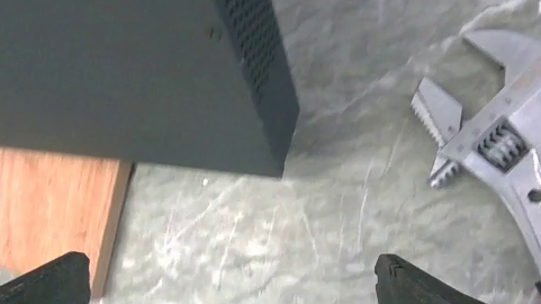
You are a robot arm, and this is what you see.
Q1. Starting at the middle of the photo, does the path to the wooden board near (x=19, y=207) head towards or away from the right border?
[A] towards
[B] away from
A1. [B] away from

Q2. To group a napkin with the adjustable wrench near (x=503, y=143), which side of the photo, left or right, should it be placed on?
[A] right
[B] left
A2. [A] right

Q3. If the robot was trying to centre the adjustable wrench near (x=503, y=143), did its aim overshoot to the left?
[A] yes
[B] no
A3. [A] yes

